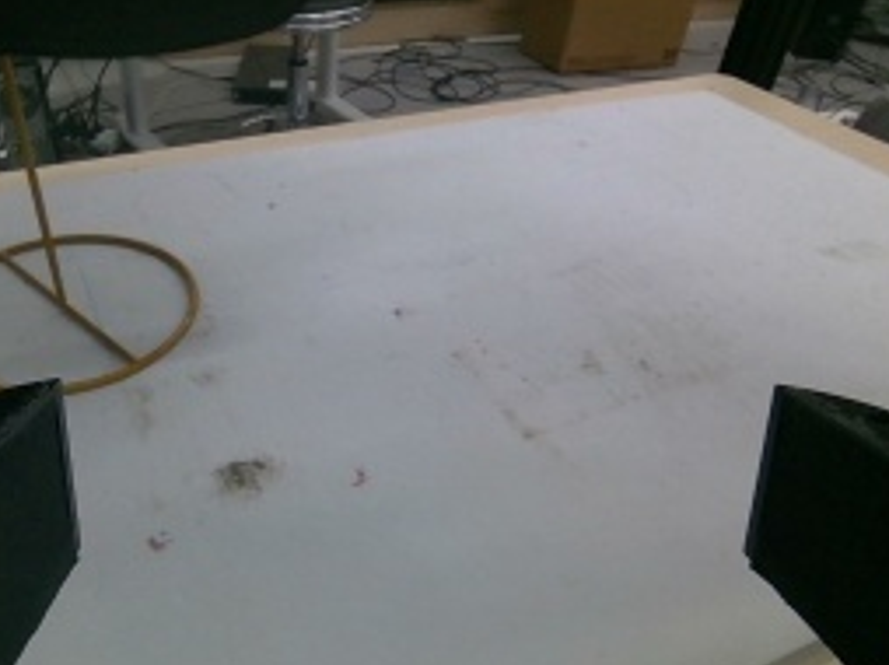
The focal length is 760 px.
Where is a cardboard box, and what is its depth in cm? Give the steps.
Location: (607, 19)
Opposite edges: (523, 15), (691, 15)
Size in the image = 691 - 523 = 168 px
Real size ≈ 57.6 cm
Depth = focal length × real size / size in the image = 760 × 57.6 / 168 = 260.6 cm
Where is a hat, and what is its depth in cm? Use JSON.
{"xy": [22, 5], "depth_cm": 25.4}
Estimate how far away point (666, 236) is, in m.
0.553
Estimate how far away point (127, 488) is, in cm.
35.5
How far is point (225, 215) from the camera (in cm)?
55.3
